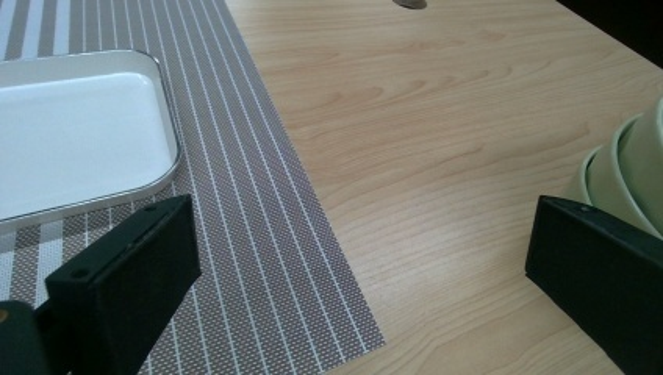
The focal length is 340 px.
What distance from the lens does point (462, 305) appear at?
20.2cm

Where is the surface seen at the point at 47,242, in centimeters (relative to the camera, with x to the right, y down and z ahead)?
(-16.1, 3.1, 19.1)

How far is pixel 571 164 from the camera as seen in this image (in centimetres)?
29.3

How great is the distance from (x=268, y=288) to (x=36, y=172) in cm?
17.0

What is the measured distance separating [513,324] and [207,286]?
0.179 meters

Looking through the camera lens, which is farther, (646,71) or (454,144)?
(646,71)

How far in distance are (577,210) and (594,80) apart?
0.416 metres

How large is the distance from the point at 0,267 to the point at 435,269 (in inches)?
9.64

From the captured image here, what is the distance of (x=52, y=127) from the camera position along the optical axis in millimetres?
241

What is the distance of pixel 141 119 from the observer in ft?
0.834

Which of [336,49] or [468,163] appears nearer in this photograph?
[468,163]

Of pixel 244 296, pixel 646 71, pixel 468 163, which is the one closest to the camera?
pixel 244 296

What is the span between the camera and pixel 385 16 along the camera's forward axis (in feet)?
1.341

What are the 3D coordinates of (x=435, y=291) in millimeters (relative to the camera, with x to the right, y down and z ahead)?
(63, 63, 206)

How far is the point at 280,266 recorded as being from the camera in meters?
0.201

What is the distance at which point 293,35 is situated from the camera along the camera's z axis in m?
0.356

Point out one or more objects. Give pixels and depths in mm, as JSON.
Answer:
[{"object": "white tray", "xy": [74, 141], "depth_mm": 236}, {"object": "striped mat", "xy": [258, 227], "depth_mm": 215}]

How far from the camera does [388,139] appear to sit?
27.9cm
